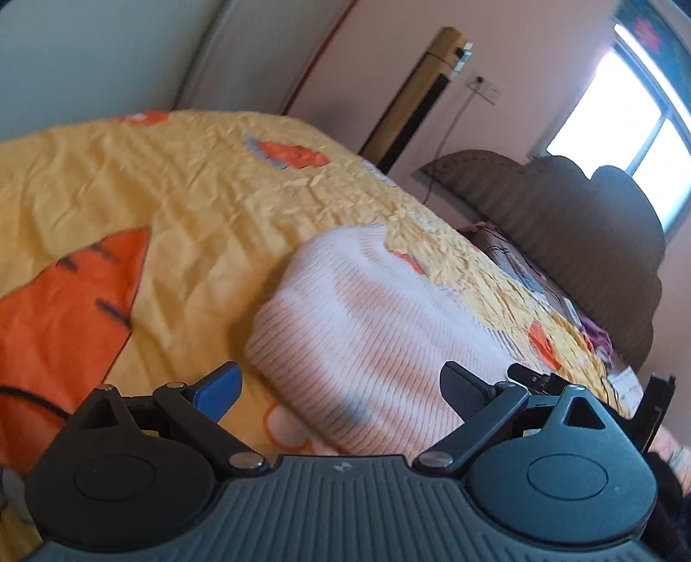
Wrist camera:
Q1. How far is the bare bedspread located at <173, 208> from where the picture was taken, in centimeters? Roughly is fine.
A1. 24 cm.

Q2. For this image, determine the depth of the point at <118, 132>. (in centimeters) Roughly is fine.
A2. 27 cm.

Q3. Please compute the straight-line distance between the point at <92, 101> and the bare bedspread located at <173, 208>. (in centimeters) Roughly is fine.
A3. 59 cm.

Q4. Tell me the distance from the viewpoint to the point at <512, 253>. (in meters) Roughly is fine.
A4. 1.14 m.

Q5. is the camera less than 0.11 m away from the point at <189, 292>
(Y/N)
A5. N.

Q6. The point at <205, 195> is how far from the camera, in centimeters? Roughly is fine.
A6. 28 cm.

